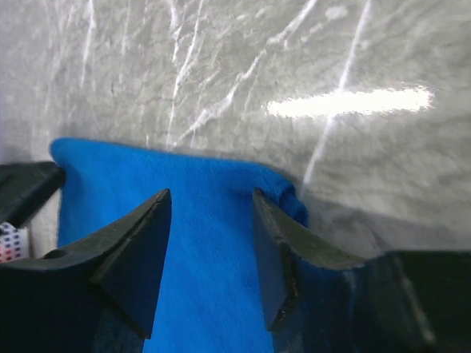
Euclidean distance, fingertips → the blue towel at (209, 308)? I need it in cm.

7.8

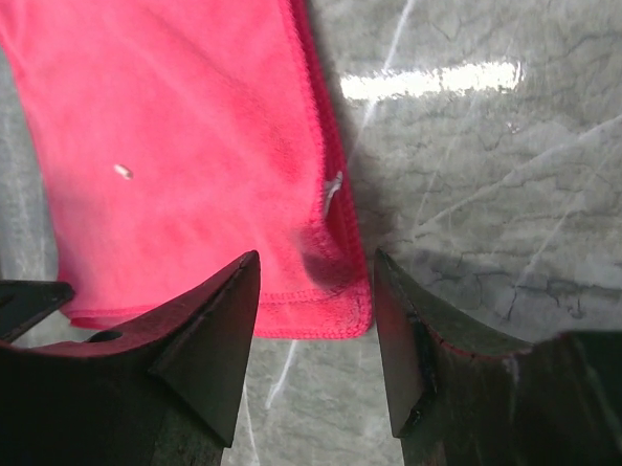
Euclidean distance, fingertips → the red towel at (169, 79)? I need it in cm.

13.2

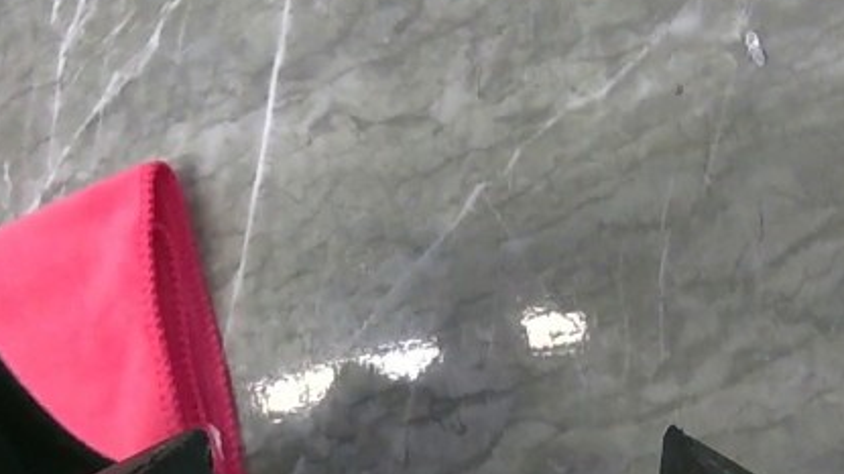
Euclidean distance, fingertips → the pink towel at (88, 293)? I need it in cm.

18.7

